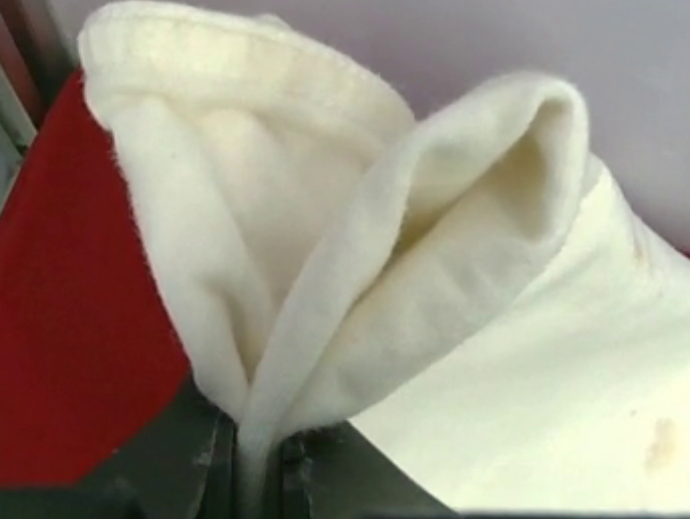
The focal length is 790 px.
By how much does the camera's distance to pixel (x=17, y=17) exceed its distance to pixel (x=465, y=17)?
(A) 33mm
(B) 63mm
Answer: A
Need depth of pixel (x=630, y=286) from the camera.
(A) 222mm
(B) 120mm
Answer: A
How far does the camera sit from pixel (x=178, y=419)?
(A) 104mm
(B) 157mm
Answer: A
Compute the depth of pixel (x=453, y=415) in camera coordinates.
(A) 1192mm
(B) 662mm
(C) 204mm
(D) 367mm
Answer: C
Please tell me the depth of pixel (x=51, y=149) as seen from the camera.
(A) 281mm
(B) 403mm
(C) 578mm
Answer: A
